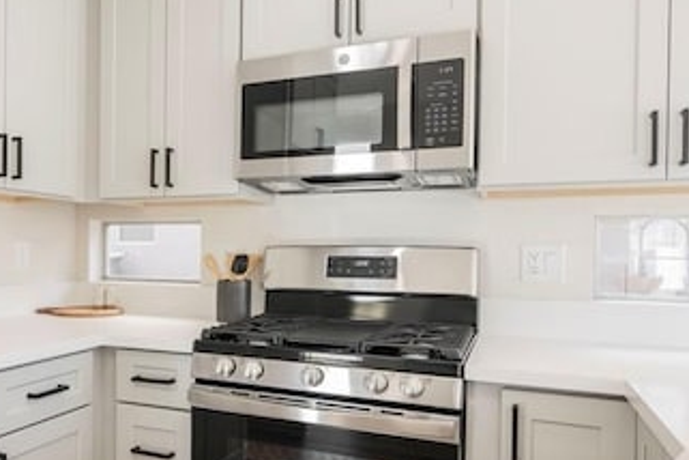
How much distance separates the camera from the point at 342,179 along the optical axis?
211cm

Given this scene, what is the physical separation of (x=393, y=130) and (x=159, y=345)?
977mm

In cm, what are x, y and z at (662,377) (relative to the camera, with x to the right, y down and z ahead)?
(72, 35, 164)

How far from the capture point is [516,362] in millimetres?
1721

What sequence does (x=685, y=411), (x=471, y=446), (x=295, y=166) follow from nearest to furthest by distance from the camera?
1. (x=685, y=411)
2. (x=471, y=446)
3. (x=295, y=166)

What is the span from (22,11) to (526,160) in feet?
5.56

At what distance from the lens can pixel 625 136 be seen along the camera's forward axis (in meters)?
1.87

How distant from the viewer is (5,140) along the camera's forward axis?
1892mm

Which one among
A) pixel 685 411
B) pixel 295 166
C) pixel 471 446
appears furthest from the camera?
pixel 295 166

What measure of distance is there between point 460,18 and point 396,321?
0.96 metres

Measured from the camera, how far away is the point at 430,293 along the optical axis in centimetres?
216

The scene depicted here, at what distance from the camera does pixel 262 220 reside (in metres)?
2.40

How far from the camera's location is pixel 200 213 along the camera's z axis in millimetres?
2480

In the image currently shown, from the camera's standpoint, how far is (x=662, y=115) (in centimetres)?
185

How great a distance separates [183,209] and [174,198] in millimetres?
296

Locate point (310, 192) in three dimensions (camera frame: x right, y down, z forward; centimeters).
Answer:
(-14, -14, 236)

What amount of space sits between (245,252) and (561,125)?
3.77ft

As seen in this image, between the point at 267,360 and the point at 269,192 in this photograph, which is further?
the point at 269,192

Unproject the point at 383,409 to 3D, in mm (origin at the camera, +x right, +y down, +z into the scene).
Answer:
(90, 470, 1656)

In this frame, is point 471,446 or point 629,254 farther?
point 629,254

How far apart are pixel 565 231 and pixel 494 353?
0.54 meters

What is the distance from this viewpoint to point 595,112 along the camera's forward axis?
1896 mm
